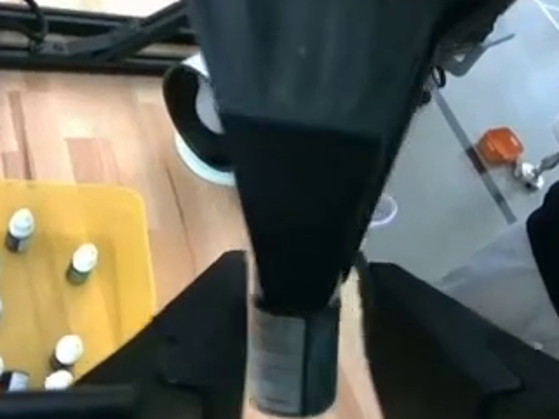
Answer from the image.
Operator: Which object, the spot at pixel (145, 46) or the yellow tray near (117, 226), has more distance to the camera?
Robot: The spot at pixel (145, 46), I'd say.
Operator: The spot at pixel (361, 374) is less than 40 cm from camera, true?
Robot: No.
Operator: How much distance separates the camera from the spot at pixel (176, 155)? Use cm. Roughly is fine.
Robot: Somewhere near 58 cm.
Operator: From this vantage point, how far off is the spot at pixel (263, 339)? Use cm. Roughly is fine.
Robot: Roughly 10 cm.
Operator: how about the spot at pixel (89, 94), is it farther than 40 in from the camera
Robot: No.
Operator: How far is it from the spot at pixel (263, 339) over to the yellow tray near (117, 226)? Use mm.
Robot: 407 mm
